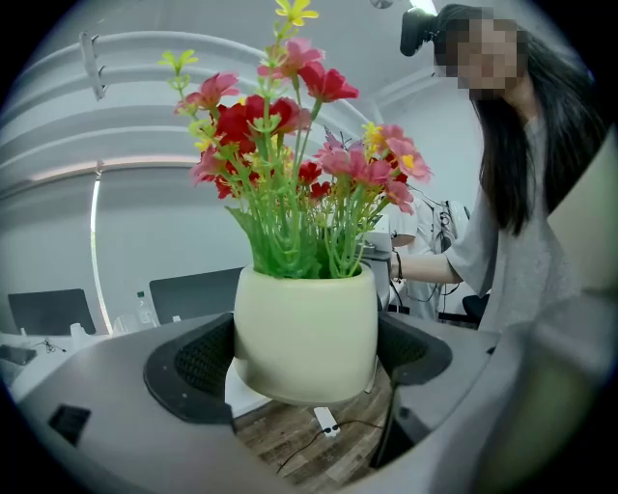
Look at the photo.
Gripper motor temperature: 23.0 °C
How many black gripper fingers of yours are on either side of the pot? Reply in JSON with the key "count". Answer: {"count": 2}
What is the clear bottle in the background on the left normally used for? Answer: It is normally used for holding water or another drink.
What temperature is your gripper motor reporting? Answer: My gripper motor is reporting 23.0 °C.
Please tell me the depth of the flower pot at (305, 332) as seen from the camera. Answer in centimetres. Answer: 5.6
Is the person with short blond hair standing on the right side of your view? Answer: There is a person on the right, but their hair is long and dark, not short and blond.
